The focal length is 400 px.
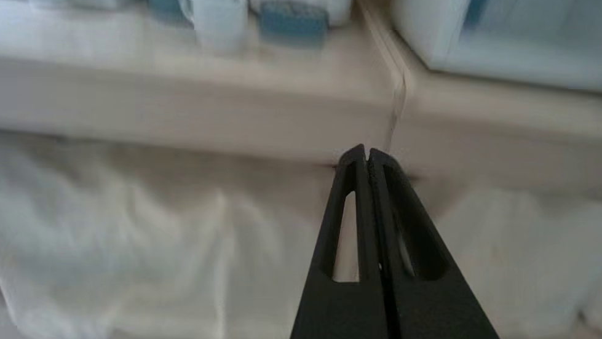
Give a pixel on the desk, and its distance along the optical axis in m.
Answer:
(184,74), 0.519 m

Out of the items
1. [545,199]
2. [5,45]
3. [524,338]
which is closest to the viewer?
[5,45]

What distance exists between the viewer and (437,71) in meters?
0.65

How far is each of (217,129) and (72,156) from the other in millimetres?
452

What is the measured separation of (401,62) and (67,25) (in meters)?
0.49

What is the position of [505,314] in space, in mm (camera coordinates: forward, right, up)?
(811, 431, -304)

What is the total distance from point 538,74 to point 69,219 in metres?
0.87

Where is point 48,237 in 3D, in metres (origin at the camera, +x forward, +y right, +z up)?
(0.786, -0.467, -0.127)

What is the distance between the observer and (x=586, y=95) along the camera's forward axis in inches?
25.60

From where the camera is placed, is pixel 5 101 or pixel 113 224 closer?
pixel 5 101

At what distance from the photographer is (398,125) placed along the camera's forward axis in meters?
0.54

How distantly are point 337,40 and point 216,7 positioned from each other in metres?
0.25

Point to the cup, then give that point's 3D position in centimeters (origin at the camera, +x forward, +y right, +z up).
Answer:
(216,13), at (56.0, -11.2, 21.1)

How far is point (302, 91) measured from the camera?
518 mm

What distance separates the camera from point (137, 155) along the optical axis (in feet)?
2.73

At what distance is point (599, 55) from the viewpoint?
2.234ft

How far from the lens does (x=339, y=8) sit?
0.77 m

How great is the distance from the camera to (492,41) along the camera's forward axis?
0.67 meters

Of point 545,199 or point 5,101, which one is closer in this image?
point 5,101
